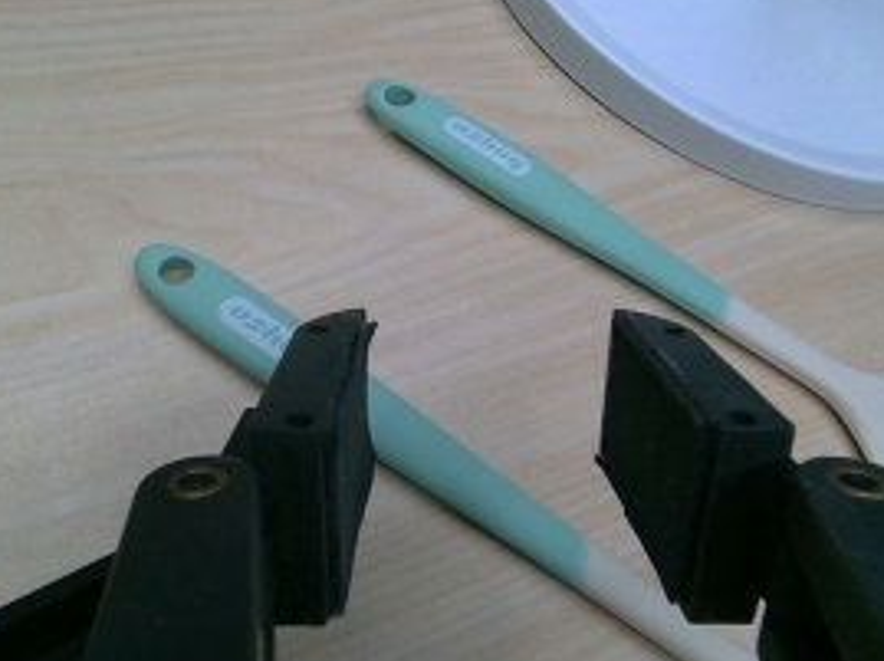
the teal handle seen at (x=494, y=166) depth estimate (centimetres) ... 18
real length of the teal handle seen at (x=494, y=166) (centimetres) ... 11
